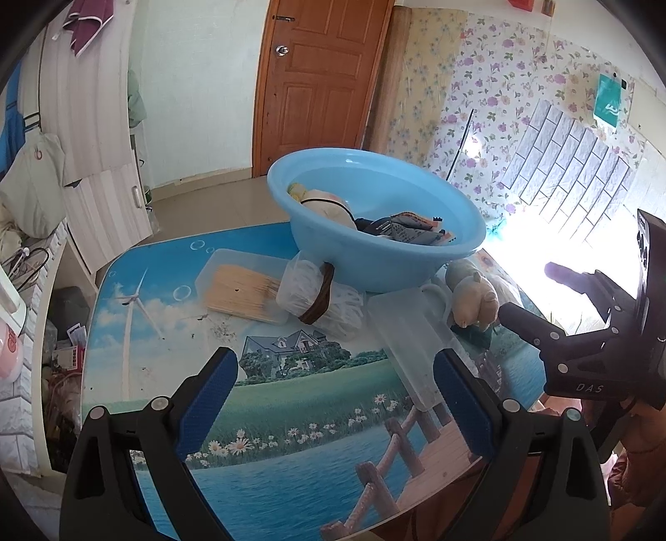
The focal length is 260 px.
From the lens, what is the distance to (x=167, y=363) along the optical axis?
0.178m

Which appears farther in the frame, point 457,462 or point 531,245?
point 531,245

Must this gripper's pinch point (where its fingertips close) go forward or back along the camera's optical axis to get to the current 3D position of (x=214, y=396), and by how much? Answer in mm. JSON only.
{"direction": "back", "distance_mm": 48}

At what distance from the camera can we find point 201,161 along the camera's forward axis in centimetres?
129.1

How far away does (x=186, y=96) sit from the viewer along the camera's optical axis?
3.109 feet

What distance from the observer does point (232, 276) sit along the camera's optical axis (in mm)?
223

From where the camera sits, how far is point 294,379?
19.3 centimetres

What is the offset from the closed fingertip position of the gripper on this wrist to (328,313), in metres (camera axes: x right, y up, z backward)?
(-0.004, 0.007, -0.074)

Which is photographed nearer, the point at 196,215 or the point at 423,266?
the point at 423,266

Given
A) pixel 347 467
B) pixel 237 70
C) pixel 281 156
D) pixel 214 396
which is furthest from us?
pixel 281 156

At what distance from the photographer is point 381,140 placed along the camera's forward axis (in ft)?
5.554

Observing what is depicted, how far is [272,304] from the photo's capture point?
0.233 metres

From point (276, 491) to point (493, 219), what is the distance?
156.0 cm

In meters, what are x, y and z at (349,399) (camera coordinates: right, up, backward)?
(0.012, -0.096, -0.187)

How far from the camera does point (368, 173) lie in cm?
36.3

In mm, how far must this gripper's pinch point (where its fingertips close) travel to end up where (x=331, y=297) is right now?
86

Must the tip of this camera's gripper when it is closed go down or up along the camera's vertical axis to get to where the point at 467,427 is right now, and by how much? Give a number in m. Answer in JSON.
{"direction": "down", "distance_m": 0.018}

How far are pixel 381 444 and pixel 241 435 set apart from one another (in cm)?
10.4

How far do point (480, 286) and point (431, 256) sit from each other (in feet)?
0.252

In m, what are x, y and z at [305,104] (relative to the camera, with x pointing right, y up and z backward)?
(-0.186, 1.135, -1.378)

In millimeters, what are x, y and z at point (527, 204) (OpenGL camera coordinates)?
(1034, 398, -1043)

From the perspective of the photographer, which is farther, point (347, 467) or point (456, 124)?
point (456, 124)

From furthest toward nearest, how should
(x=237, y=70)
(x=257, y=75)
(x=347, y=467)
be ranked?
(x=257, y=75)
(x=237, y=70)
(x=347, y=467)

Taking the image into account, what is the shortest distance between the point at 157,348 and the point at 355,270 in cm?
19.8

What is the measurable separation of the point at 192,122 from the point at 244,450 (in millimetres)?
1563

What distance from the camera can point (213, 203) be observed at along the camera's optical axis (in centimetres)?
130.6

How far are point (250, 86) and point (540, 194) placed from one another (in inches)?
67.05
